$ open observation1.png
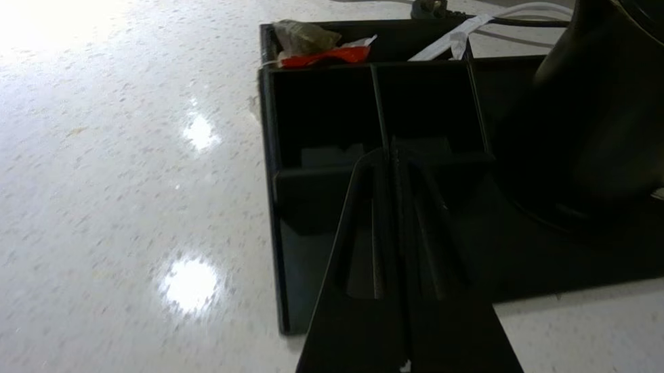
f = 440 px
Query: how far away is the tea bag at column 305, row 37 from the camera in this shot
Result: Somewhere near 0.30 m.
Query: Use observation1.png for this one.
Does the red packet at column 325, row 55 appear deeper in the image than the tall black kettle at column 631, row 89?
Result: Yes
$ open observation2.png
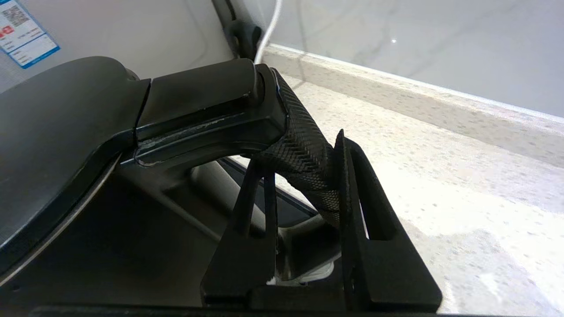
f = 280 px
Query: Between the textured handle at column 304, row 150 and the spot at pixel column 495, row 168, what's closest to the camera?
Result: The textured handle at column 304, row 150 is closest.
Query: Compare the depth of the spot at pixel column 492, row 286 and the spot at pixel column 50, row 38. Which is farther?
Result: The spot at pixel column 50, row 38, I'd say.
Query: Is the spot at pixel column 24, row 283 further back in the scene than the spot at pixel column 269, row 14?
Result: No
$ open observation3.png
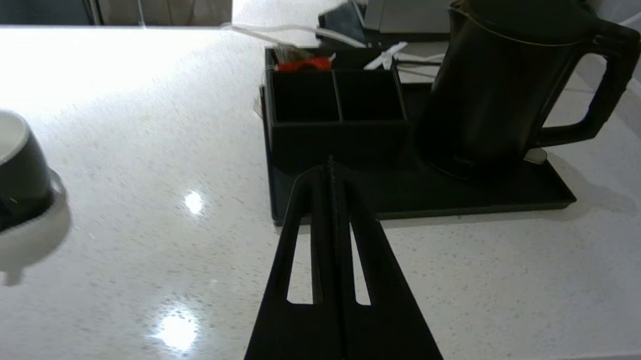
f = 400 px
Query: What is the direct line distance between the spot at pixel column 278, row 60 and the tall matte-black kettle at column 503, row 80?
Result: Around 0.25 m, point to point.
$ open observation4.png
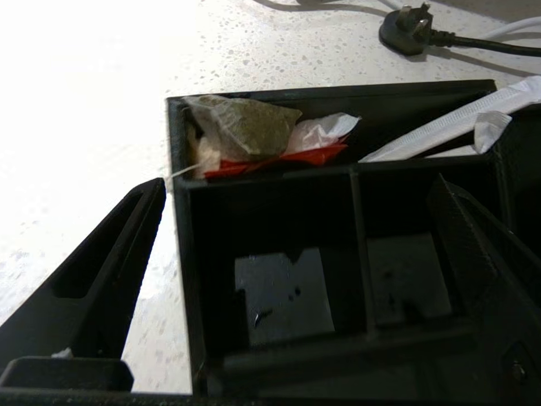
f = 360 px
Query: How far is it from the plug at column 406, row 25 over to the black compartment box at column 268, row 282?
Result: 0.22 m
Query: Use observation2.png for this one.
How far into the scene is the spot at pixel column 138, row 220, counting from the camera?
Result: I'd say 0.09 m.
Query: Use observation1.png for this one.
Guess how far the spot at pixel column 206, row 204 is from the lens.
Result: Estimated at 0.35 m.
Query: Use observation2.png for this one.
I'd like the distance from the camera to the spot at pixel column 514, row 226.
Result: 0.26 m, roughly.
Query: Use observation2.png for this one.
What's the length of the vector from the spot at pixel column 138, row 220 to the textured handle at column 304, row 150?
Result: About 0.06 m.
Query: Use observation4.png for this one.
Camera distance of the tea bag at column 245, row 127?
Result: About 0.14 m from the camera.
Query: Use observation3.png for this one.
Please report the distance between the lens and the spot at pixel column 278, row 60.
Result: The camera is 0.49 m from the spot at pixel column 278, row 60.
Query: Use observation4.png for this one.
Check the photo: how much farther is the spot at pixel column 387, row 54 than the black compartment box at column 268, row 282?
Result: About 0.08 m further away.
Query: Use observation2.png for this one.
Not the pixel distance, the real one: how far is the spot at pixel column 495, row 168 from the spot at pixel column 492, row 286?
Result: approx 0.13 m
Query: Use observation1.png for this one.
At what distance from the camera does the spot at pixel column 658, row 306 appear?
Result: Estimated at 0.33 m.
